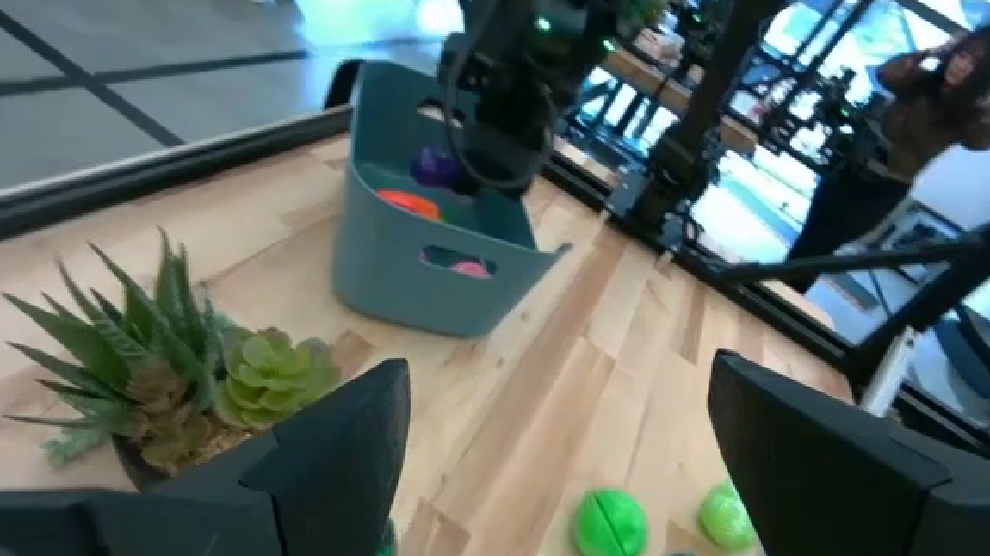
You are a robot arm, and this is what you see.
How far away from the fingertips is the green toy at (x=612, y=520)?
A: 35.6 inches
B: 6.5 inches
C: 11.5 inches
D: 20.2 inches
C

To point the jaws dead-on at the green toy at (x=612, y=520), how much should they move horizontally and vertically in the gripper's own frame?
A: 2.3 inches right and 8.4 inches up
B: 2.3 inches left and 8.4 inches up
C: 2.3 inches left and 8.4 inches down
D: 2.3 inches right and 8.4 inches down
D

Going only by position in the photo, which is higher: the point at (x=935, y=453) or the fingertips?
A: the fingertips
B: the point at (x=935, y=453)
A

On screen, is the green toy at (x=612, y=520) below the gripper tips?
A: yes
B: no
A

